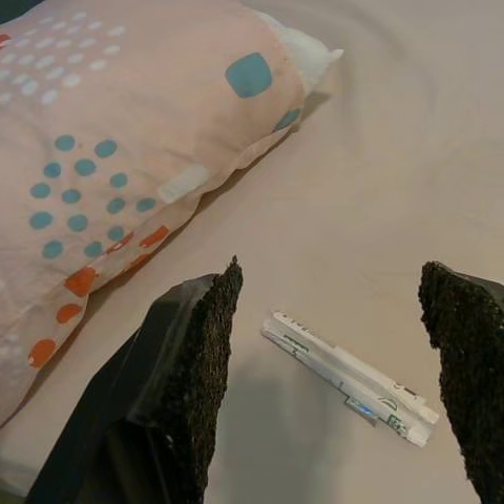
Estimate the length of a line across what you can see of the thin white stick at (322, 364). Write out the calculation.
Real size: about 14.5 cm
Edges: (262, 328), (432, 430)
Size in the image = sqrt((432 - 262)^2 + (430 - 328)^2) = 198 px
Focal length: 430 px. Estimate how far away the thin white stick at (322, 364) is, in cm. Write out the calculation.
Depth = focal length * real size / size in the image = 430 * 14.5 / 198 = 31.5 cm
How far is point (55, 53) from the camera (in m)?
0.371
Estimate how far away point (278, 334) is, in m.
0.343
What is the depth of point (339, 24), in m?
0.559
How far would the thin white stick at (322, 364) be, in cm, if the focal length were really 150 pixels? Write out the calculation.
Depth = focal length * real size / size in the image = 150 * 14.5 / 198 = 11.0 cm
